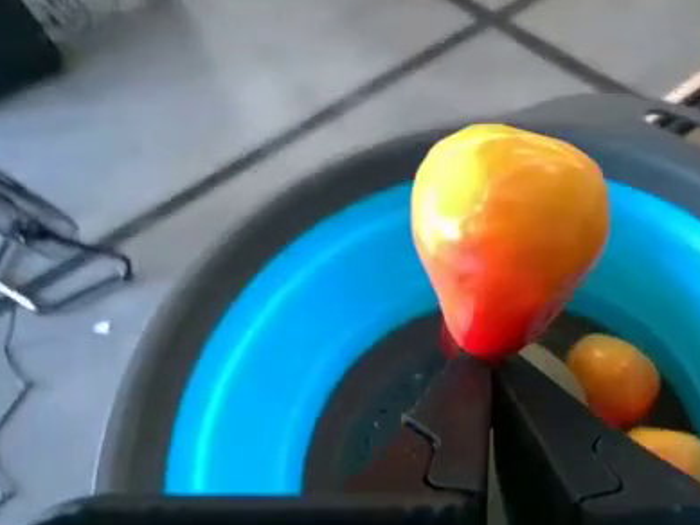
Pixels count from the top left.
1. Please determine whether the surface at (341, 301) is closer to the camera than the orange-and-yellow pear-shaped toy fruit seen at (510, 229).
No
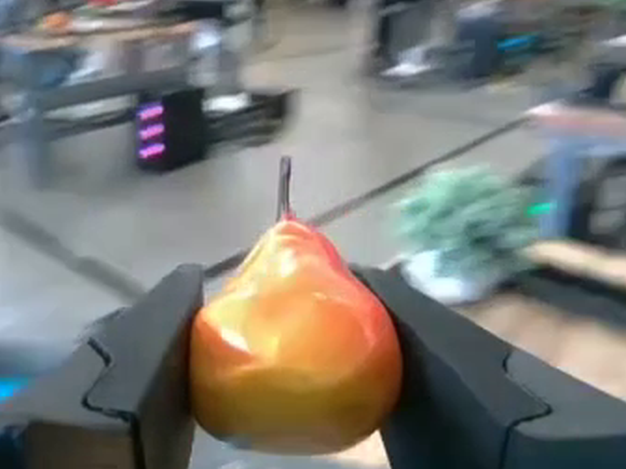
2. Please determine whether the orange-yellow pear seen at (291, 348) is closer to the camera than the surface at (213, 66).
Yes
